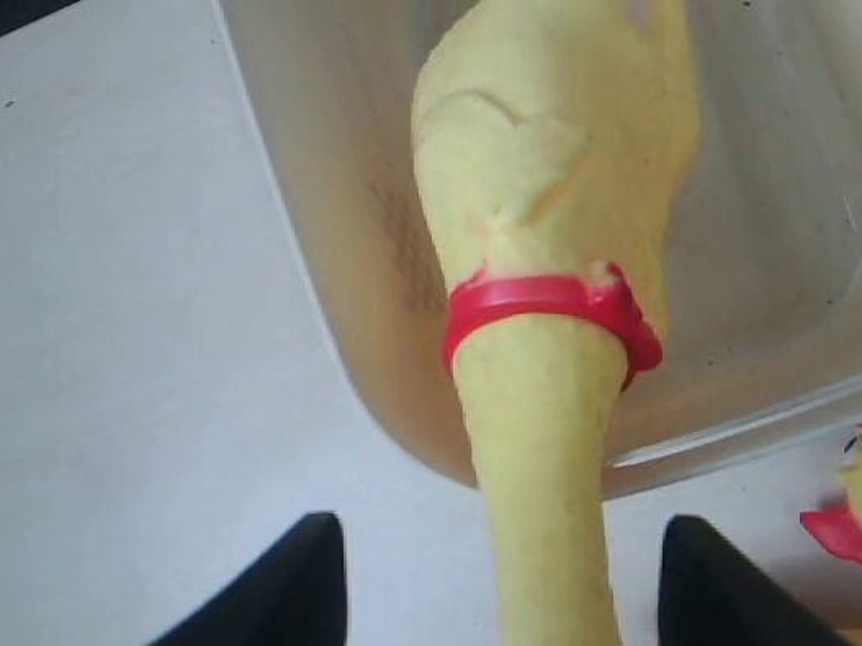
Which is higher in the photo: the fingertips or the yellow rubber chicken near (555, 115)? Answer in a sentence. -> In the photo, the yellow rubber chicken near (555, 115) appears higher than the fingertips.
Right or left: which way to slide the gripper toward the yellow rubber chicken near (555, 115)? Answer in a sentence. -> It's right for the yellow rubber chicken near (555, 115).
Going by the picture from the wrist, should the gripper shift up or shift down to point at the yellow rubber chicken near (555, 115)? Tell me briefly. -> Up, toward the yellow rubber chicken near (555, 115).
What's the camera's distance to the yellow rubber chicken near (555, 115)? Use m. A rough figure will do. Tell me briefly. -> Somewhere near 0.17 metres.
